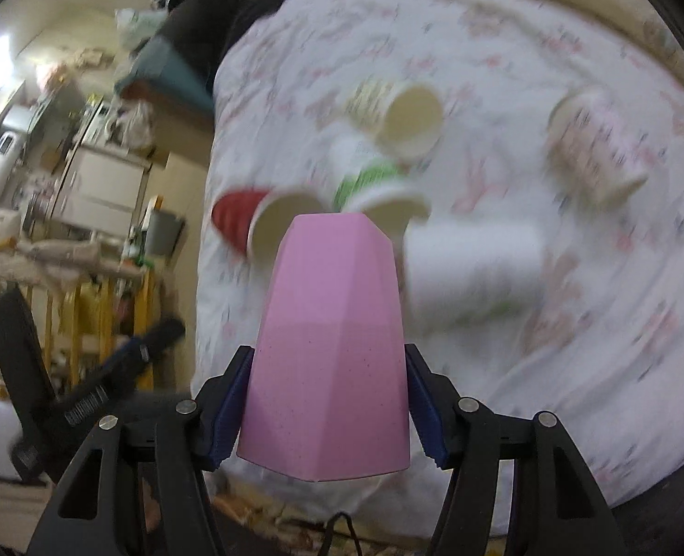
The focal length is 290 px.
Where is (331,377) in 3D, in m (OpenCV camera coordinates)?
(-0.003, 0.032, 0.088)

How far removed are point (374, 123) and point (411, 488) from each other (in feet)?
0.946

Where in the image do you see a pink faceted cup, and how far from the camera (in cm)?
[327,340], 9.6 cm

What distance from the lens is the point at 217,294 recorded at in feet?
1.038

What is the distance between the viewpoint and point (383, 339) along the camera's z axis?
0.101m

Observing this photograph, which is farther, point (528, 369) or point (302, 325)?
point (528, 369)

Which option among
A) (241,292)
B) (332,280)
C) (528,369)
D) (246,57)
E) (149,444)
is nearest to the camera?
(149,444)

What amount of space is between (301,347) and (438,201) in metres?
0.182

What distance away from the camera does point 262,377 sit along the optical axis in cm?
9.2

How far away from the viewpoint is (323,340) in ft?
0.315

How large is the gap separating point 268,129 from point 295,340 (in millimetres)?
343

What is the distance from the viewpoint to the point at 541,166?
17.7 cm

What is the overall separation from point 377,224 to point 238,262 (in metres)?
0.190

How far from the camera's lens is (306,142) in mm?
312

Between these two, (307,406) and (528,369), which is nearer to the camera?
(307,406)

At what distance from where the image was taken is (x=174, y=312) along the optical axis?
1340 mm

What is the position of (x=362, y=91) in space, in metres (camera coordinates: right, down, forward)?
(0.020, -0.166, 0.215)

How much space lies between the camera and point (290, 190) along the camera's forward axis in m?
0.218
